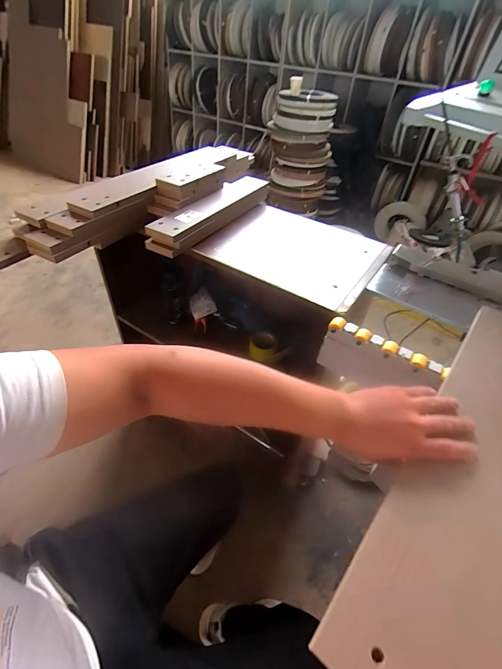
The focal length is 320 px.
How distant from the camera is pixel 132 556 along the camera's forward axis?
1.643ft

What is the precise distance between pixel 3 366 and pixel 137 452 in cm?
118.8

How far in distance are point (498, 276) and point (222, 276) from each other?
2.599 feet

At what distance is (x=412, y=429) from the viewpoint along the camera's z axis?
0.377m

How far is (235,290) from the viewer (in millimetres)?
1159

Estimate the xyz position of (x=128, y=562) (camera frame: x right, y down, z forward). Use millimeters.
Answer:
(-192, 358, 496)

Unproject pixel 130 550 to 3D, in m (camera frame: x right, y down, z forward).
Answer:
(-0.192, 0.344, 0.504)

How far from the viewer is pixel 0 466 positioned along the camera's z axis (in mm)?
253

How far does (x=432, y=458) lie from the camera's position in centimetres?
39.1

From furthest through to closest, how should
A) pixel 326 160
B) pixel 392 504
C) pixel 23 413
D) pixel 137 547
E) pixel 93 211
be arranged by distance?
pixel 326 160
pixel 93 211
pixel 137 547
pixel 392 504
pixel 23 413

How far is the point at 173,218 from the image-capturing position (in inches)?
28.97

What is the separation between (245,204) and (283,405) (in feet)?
2.249

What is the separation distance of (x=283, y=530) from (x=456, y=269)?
0.950m

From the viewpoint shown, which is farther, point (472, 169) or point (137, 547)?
point (472, 169)

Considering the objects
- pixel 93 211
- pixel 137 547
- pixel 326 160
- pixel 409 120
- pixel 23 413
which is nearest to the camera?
pixel 23 413

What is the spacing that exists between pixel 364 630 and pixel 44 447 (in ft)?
1.087

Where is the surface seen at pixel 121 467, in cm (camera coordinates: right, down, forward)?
(-52.4, 54.0, 127.9)

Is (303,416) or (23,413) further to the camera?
(303,416)

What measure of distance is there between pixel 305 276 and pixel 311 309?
0.174 metres

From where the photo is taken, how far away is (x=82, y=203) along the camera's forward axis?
26.77 inches

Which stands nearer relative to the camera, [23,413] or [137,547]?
[23,413]

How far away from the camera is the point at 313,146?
2258mm

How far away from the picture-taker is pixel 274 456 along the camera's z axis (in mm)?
1245
